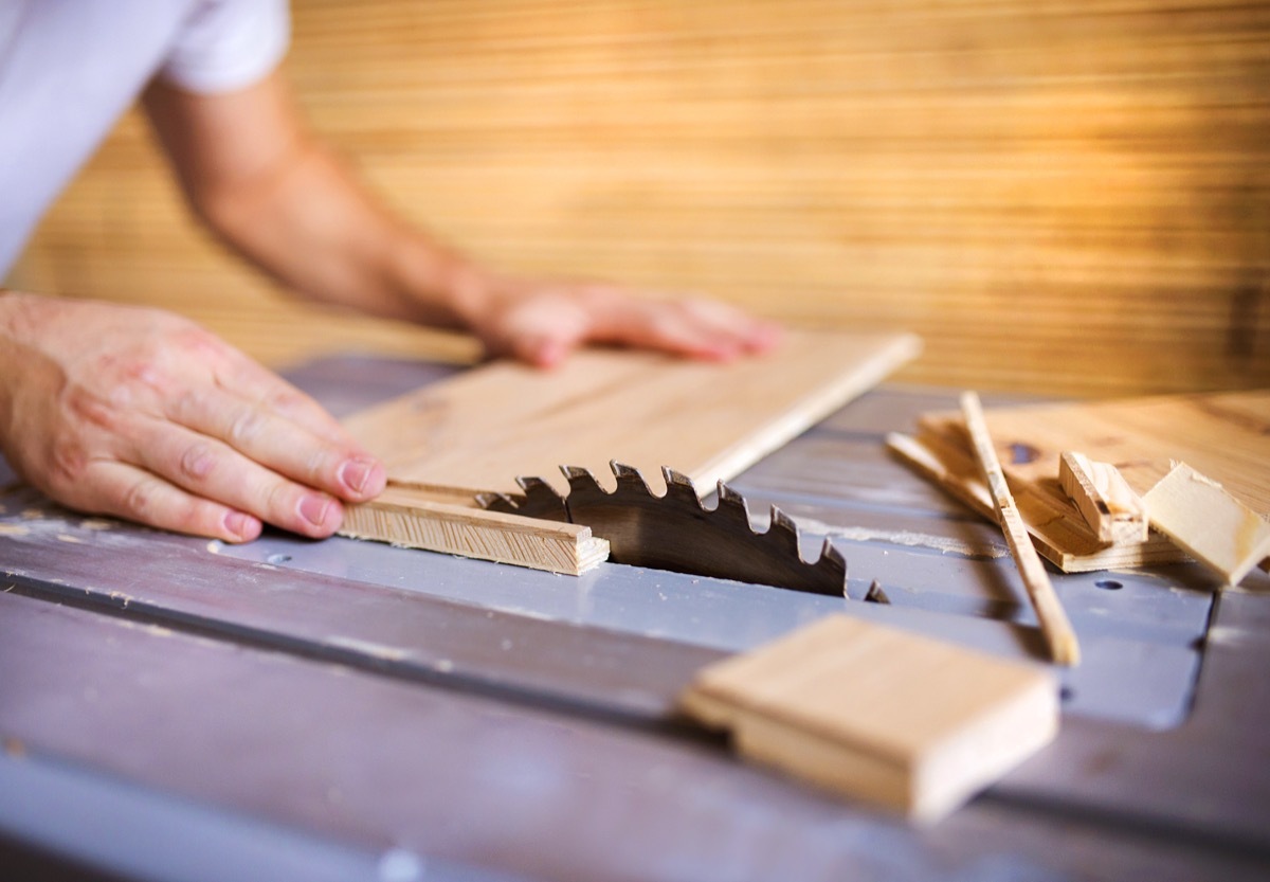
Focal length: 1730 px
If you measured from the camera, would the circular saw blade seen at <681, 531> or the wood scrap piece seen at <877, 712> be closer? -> the wood scrap piece
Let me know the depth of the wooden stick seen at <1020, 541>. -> 71.5cm
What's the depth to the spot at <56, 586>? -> 73.6cm
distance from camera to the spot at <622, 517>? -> 75.6cm
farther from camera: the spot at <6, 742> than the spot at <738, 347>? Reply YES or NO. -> NO
